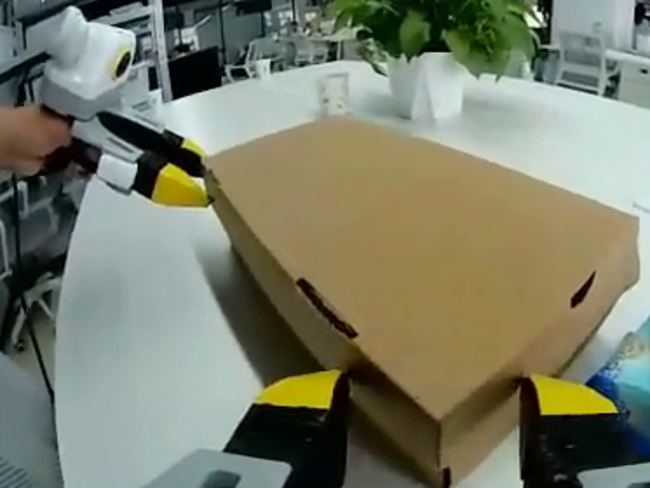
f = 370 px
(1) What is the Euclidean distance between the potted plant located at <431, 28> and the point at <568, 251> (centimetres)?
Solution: Somewhere around 49.7 cm.
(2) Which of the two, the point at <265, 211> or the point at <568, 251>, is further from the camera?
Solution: The point at <265, 211> is the farther one.
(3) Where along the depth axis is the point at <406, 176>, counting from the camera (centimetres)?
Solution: Roughly 19.5 cm from the viewpoint.
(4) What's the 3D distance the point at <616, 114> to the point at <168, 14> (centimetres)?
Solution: I get 692.4 cm.
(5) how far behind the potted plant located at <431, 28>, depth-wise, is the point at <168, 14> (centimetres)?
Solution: By about 475.1 cm.
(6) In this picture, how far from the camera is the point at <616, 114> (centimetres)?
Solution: About 58.9 cm.
